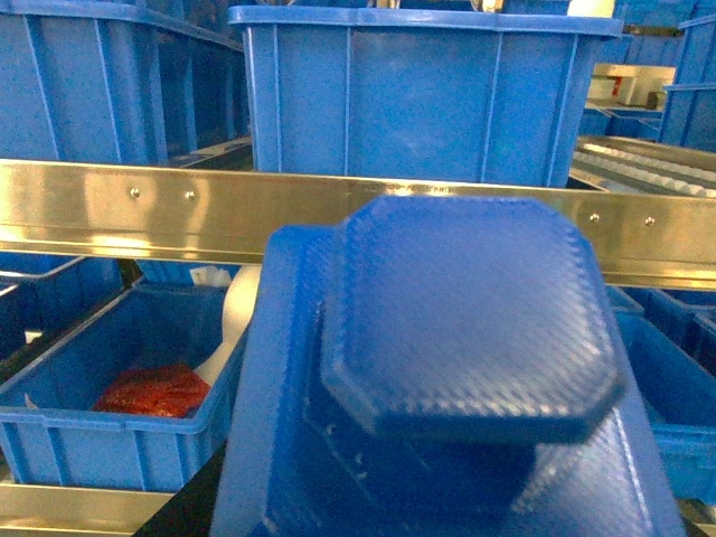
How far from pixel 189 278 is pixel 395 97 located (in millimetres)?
883

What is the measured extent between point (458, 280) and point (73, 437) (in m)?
0.804

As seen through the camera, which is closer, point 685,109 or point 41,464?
point 41,464

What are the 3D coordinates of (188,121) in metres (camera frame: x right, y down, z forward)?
(-0.216, -0.191, 0.540)

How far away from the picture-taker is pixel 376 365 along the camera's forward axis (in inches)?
2.36

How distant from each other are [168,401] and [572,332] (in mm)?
967

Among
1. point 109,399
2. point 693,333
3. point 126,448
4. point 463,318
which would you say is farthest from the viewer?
point 693,333

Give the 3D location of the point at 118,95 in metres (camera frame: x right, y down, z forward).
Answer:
(-0.244, -0.180, 0.437)

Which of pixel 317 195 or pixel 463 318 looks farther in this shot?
pixel 317 195

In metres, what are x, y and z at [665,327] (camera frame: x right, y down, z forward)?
(0.803, 0.128, 1.217)

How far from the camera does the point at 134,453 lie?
69.1 centimetres

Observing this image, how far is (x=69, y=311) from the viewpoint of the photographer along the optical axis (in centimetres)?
119.3

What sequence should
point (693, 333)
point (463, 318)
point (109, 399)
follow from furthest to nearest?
point (693, 333) > point (109, 399) > point (463, 318)

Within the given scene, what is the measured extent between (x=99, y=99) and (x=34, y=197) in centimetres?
11.3

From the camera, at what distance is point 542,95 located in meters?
0.419

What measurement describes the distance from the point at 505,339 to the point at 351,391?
23 millimetres

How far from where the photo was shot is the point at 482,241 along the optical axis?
0.243 ft

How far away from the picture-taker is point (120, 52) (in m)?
0.420

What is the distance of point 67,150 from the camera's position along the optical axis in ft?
1.483

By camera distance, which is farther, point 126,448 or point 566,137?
point 126,448

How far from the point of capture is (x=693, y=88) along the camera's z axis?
114.1 centimetres

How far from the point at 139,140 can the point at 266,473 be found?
0.471m

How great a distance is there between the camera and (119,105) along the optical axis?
0.441 meters
